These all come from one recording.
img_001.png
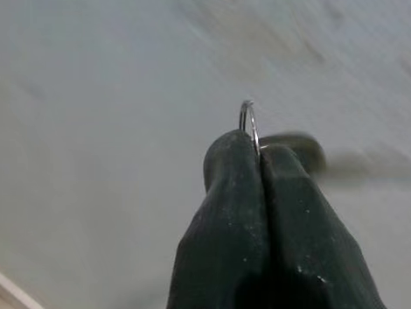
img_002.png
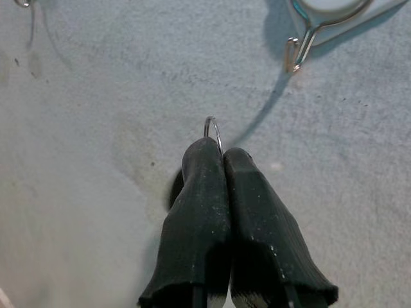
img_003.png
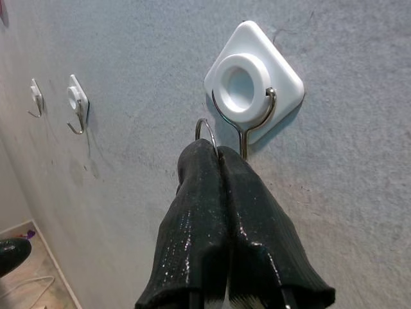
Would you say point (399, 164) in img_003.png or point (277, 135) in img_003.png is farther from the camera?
Point (277, 135) in img_003.png is farther.
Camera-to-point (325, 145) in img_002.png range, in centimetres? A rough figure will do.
It's 13 cm away.
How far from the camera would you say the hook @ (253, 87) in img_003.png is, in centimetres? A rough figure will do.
The camera is 12 cm from the hook @ (253, 87) in img_003.png.
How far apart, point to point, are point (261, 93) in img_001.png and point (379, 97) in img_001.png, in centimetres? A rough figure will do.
Approximately 8 cm.
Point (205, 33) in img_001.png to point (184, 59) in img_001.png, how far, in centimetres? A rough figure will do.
Approximately 3 cm.
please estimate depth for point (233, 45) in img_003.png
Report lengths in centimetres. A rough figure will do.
Roughly 12 cm.
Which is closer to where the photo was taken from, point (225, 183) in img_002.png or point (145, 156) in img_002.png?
It looks like point (225, 183) in img_002.png is nearer.
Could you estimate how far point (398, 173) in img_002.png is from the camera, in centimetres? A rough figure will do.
Around 12 cm.
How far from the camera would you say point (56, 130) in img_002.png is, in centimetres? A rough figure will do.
Maybe 29 cm.
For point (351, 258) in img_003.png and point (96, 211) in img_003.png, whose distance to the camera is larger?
point (96, 211) in img_003.png
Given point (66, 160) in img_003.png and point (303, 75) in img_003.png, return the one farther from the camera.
Point (66, 160) in img_003.png is deeper.
